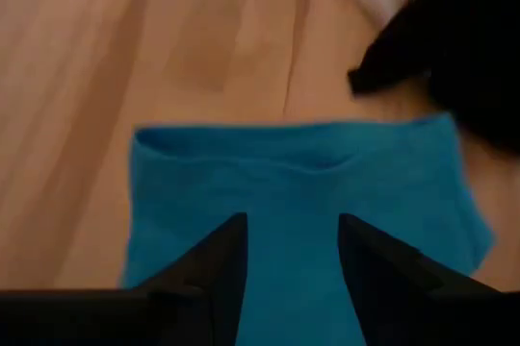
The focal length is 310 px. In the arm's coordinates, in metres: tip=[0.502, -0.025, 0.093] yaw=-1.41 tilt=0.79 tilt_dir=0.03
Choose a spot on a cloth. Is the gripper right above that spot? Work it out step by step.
Cloth: pixel (292, 239)
Spot straight below the gripper: (271, 268)
Gap right in the picture: about 0.013 m
Gap up in the picture: about 0.018 m
Picture right, in the arm's axes = (cos(yaw), sin(yaw)) = (cos(-1.41), sin(-1.41)) = (0.160, -0.987)
Picture up, in the arm's axes = (-sin(yaw), cos(yaw)) = (0.987, 0.160)
Move = gap right * picture right + gap up * picture up = 0.013 * (0.160, -0.987) + 0.018 * (0.987, 0.160) = (0.020, -0.010) m
Goal = tip + move = (0.502, -0.025) + (0.020, -0.010) = (0.522, -0.035) m
Length of the move = sqrt(0.020^2 + (-0.010)^2) = 0.022 m
Lined up (within 0.02 m)? 0.022 >= 0.02, so no
